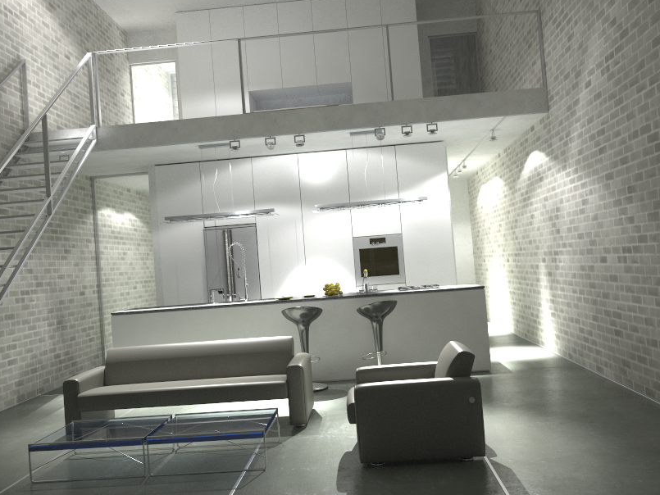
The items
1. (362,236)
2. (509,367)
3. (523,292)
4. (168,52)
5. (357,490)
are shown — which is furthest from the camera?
(168,52)

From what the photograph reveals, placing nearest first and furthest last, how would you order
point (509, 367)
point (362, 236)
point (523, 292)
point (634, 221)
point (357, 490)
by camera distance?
point (357, 490) → point (634, 221) → point (509, 367) → point (362, 236) → point (523, 292)

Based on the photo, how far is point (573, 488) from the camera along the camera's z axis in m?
4.13

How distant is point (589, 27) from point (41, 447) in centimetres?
609

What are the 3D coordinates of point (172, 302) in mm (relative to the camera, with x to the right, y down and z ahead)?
(-2277, 801, 10492)

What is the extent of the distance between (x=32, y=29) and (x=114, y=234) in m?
3.22

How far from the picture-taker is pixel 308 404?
6.29 meters

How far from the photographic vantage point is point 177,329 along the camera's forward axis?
28.1 ft

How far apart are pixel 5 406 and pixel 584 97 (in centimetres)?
710

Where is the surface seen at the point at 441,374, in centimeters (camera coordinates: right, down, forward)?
(78, 89, 511)

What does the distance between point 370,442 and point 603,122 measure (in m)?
3.99

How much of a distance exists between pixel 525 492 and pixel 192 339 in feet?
17.1

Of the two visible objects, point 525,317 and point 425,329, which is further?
point 525,317

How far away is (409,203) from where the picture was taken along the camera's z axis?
29.7 ft

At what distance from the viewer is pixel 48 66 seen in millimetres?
9979

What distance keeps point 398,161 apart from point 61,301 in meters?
5.06

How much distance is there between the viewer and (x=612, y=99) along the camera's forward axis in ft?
21.7

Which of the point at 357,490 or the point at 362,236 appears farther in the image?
the point at 362,236

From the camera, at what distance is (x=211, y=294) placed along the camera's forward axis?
1042 centimetres

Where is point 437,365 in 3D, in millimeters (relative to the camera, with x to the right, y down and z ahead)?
(802, 885, 5453)

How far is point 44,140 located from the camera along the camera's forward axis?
25.0 feet

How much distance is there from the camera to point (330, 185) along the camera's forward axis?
410 inches

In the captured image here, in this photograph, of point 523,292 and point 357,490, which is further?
point 523,292
